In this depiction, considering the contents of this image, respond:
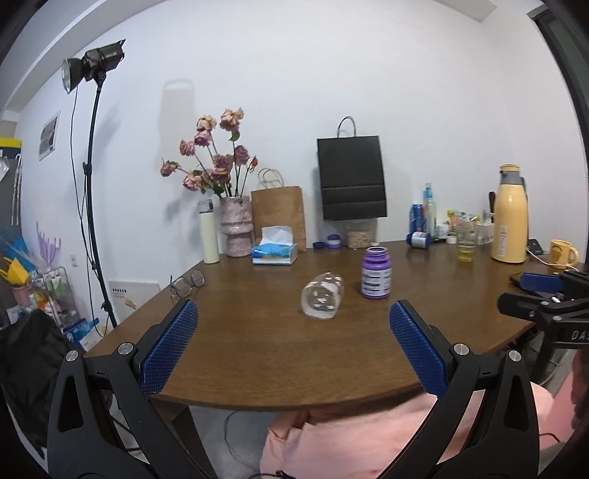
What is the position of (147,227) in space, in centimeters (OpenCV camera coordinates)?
(-73.2, -3.6, 97.4)

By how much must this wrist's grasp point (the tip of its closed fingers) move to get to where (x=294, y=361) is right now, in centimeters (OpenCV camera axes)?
(0.3, 13.5, 14.0)

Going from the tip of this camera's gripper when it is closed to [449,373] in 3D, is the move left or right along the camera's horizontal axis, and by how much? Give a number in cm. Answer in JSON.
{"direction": "right", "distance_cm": 5.5}

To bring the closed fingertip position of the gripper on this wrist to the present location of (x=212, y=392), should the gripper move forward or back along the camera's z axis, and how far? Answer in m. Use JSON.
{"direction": "forward", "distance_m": 0.077}

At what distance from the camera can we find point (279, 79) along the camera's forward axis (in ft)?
2.848

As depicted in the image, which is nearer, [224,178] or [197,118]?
[224,178]

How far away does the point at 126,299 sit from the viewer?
102.2cm

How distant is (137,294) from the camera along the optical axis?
1018 millimetres

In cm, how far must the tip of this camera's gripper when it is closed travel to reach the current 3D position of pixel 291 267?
58.0

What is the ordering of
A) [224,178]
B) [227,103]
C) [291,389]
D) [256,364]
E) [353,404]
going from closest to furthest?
1. [353,404]
2. [291,389]
3. [256,364]
4. [224,178]
5. [227,103]

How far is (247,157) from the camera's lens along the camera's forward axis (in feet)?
2.498

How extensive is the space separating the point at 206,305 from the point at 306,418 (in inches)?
12.15

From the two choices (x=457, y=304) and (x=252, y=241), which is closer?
(x=457, y=304)

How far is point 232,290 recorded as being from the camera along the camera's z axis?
534 mm

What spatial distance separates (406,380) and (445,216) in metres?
1.039

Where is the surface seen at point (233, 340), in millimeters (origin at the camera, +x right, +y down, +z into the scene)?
(-93, 168, 323)

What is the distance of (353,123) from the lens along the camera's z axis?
2.951 ft

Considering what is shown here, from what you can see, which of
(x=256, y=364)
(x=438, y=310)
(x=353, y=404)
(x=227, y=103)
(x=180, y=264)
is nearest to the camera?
(x=353, y=404)

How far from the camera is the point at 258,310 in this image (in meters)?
0.428

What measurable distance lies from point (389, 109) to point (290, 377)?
3.612 ft

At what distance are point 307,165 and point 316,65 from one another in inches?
20.13

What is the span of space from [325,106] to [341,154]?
277 mm

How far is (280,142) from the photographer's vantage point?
0.920 meters

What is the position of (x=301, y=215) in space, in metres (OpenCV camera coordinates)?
(0.035, -0.075, 0.915)

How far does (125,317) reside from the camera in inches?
40.81

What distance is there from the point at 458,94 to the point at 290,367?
1.484 metres
